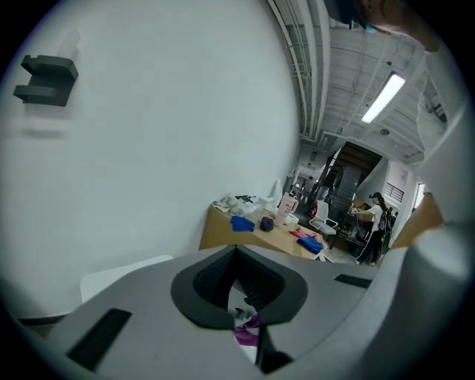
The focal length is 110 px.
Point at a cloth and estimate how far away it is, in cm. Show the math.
Location: (240, 223)
Edge pixels: (231, 223), (254, 223)
Size in the image = 254 - 231 = 23 px
True size ≈ 13.2 cm
Depth = focal length × true size / size in the image = 110 × 13.2 / 23 = 63.1 cm
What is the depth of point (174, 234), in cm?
56.1
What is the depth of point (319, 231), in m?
2.225
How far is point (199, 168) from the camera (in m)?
0.555
